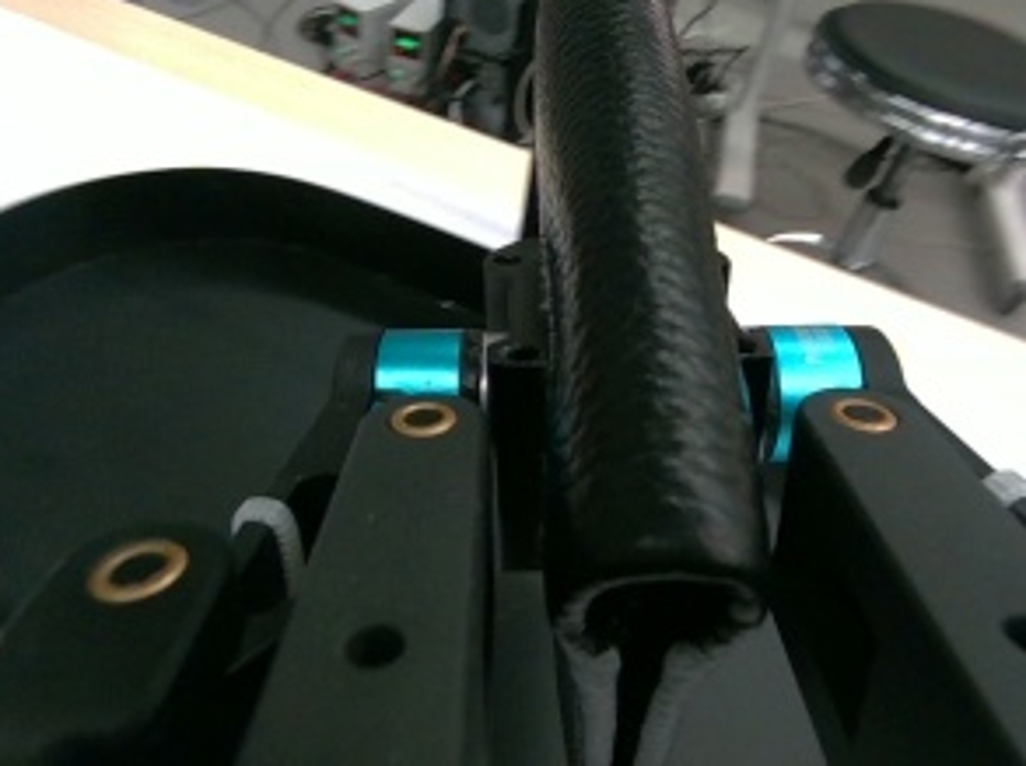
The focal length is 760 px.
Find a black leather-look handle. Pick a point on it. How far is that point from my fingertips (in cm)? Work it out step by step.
Where the fingertips would meet: at (598, 389), depth: about 11.2 cm
Black leather-look handle: at (656, 533), depth: about 6.5 cm
Forward = object depth - fingertip depth = 6.5 - 11.2 = -4.7 cm
Right of the fingertips: about 0.1 cm
Down from the fingertips: about 1.0 cm
Distance = sqrt(forward^2 + right^2 + down^2) = sqrt((-4.7)^2 + 0.1^2 + 1.0^2) = 4.8 cm
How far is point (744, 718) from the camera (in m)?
0.182
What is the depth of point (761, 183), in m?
1.596
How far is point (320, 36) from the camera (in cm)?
166.6
